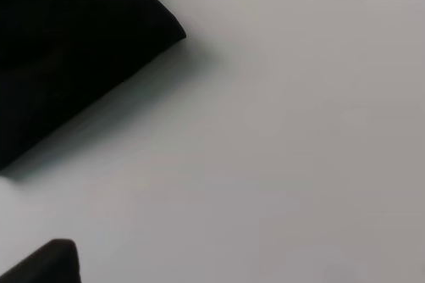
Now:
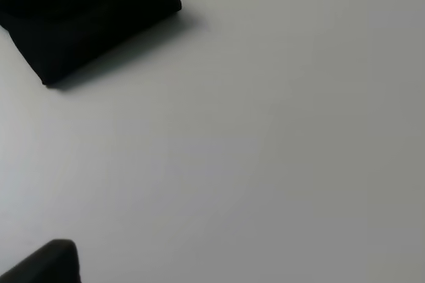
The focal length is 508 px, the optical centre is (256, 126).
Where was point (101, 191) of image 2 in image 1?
out of view
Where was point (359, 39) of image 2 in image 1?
out of view
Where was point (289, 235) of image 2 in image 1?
out of view
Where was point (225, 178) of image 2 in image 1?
out of view
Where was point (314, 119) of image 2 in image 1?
[401, 272]
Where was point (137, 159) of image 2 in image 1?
out of view
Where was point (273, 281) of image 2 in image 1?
out of view
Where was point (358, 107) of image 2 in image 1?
out of view
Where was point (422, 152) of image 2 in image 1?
out of view
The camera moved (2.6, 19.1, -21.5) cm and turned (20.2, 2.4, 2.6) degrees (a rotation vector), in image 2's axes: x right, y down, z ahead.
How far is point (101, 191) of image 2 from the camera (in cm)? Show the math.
Same point in image 1: out of view, so can't triangulate
Depth ≈ 42.2 cm
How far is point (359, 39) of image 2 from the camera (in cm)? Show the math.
Same point in image 1: out of view, so can't triangulate
Depth ≈ 52.6 cm
